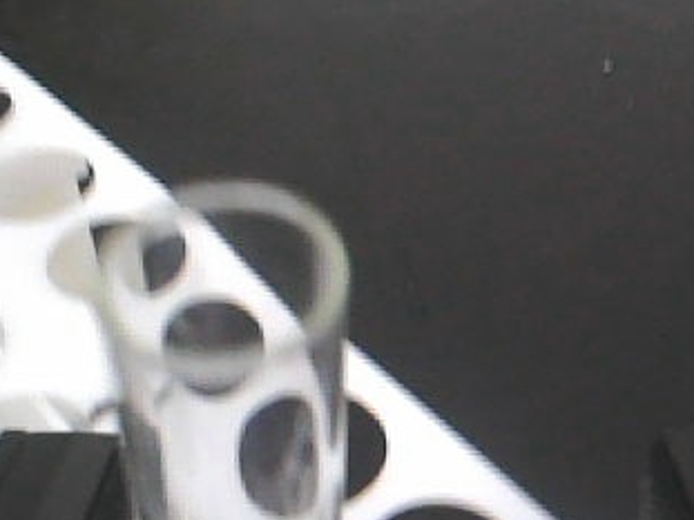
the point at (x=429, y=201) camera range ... 36 centimeters.
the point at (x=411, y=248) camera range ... 34 centimeters.
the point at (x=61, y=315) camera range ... 19 centimeters.
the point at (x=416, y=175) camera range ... 37 centimeters.
